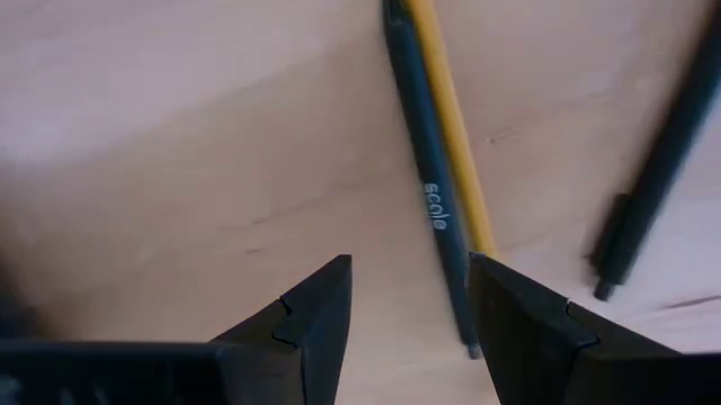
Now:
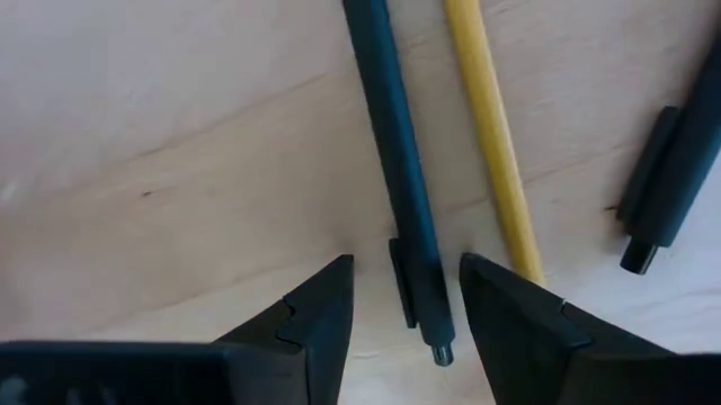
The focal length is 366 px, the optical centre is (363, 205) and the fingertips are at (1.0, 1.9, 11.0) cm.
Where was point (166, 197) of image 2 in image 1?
[266, 253]
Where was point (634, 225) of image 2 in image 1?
[604, 266]
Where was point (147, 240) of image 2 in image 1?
[247, 283]
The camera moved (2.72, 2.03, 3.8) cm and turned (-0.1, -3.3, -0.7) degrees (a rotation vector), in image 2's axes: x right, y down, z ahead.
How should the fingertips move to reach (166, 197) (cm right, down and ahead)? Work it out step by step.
In image 1: (266, 253)
Lens distortion: small
Corrected for the turn = (266, 253) rotated by (0.1, 3.3, 0.7) degrees = (288, 251)
Shift in x = 288 - 166 = 122 px
Pixels from centre = 288 - 363 = -75 px
Depth = (focal length * move right - pixels from centre * move ahead) / shift = (366 * 2.72 - (-75) * 3.8) / 122 = (995.52 - (-285)) / 122 = 1280.52 / 122 = 10.5 cm
Right of the camera = (x - centre x) * depth / focal length = (166 - 363) * 10.5 / 366 = -5.7 cm
Down from the camera = (y - centre y) * depth / focal length = (197 - 205) * 10.5 / 366 = -0.2 cm
Offset = (right, down, depth) - fingertips = (-5.7, -0.2, 10.5) - (1.0, 1.9, 11.0) = (-6.7, -2.1, -0.5) cm
If I closed now, would that point be between the fingertips? no
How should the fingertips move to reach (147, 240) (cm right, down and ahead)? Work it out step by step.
In image 1: (247, 283)
Lens distortion: small
Corrected for the turn = (247, 283) rotated by (0.1, 3.3, 0.7) degrees = (269, 280)
Shift in x = 269 - 147 = 122 px
Pixels from centre = 269 - 363 = -94 px
Depth = (focal length * move right - pixels from centre * move ahead) / shift = (366 * 2.72 - (-94) * 3.8) / 122 = (995.52 - (-357.2)) / 122 = 1352.72 / 122 = 11.1 cm
Right of the camera = (x - centre x) * depth / focal length = (147 - 363) * 11.1 / 366 = -6.6 cm
Down from the camera = (y - centre y) * depth / focal length = (240 - 205) * 11.1 / 366 = 1.1 cm
Offset = (right, down, depth) - fingertips = (-6.6, 1.1, 11.1) - (1.0, 1.9, 11.0) = (-7.6, -0.8, 0.1) cm
If I closed now, would that point be between the fingertips? no
